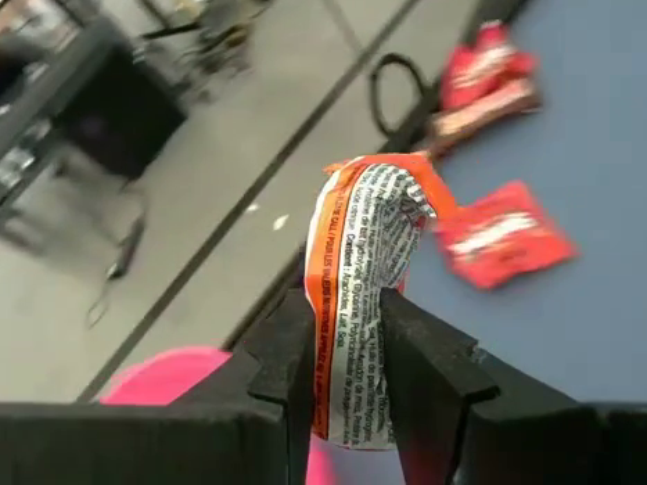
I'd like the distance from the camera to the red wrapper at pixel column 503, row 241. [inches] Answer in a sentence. The camera is separated from the red wrapper at pixel column 503, row 241 by 12.7 inches.
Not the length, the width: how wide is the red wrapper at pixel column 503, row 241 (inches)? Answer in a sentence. A grasp on the red wrapper at pixel column 503, row 241 requires a jaw opening of about 3.1 inches.
